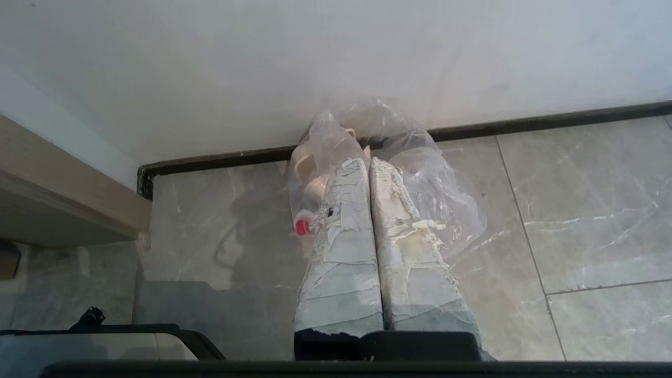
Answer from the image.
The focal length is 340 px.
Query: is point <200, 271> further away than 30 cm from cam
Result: yep
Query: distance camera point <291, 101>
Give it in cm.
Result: 61 cm
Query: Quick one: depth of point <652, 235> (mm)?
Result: 693 mm
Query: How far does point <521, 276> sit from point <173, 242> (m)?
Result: 0.72 m
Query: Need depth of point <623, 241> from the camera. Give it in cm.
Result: 69 cm
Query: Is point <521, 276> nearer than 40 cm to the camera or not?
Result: nope
